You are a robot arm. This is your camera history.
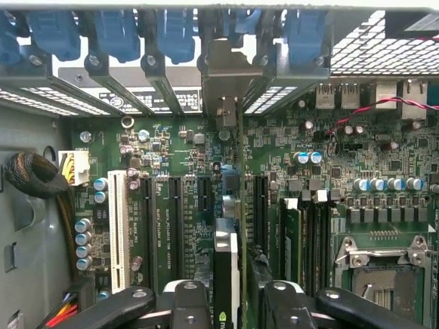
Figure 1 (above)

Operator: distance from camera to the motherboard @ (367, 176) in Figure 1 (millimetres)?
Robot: 224 millimetres
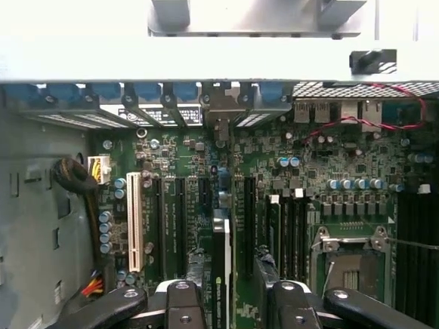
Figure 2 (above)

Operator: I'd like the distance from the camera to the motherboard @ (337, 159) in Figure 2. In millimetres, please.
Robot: 273 millimetres
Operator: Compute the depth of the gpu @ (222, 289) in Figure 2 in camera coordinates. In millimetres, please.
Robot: 196 millimetres
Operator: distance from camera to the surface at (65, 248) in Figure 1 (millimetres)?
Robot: 212 millimetres
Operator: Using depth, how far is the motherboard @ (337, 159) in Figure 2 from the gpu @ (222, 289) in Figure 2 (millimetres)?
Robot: 157 millimetres
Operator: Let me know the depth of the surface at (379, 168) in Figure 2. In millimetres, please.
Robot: 275 millimetres
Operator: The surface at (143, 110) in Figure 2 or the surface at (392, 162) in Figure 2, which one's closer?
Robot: the surface at (143, 110) in Figure 2
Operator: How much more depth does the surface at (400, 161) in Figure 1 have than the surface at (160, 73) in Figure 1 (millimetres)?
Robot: 115 millimetres
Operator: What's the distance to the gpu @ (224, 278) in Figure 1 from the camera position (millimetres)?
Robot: 136 millimetres
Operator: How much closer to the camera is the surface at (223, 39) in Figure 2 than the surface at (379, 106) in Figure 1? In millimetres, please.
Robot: 78 millimetres
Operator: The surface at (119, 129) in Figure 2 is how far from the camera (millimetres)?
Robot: 263 millimetres
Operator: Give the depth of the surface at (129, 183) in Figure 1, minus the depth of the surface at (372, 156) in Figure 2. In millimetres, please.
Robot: -64 millimetres
